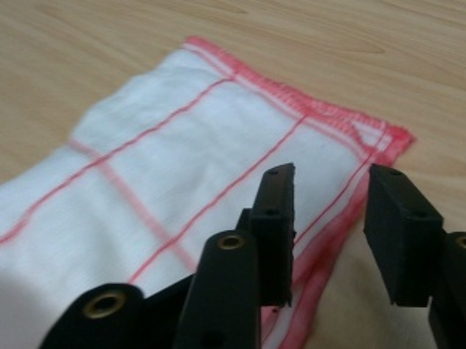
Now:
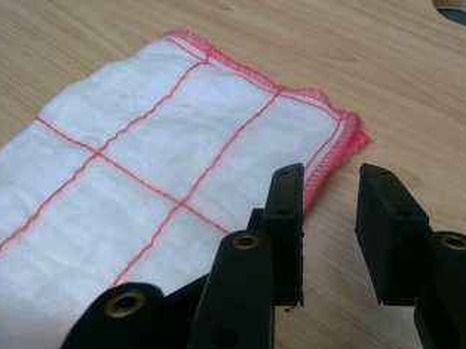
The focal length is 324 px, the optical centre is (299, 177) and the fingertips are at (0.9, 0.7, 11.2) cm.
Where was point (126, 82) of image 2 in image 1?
[149, 95]
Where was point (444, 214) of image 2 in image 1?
out of view
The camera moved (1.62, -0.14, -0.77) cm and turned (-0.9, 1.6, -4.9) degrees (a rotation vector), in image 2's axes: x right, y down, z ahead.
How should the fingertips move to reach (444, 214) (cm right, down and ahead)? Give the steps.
Match in image 1: out of view, so can't triangulate
Depth by eye: about 15.1 cm
Right of the camera = (x - centre x) * depth / focal length = (444 - 299) * 15.1 / 324 = 6.8 cm
Down from the camera = (y - centre y) * depth / focal length = (214 - 177) * 15.1 / 324 = 1.7 cm
From the fingertips = (right, down, depth) - fingertips = (6.8, 1.7, 15.1) - (0.9, 0.7, 11.2) = (5.9, 1.0, 3.9) cm
If I closed now, would that point be between the fingertips? no
